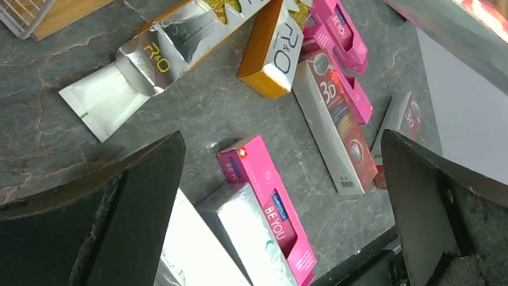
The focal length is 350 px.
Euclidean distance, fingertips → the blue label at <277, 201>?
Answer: 22.3 centimeters
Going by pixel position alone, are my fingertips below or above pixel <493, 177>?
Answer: above
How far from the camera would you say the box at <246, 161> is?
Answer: 33.0 centimeters
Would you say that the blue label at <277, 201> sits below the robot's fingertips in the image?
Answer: yes
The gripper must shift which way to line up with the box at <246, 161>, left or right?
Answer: left
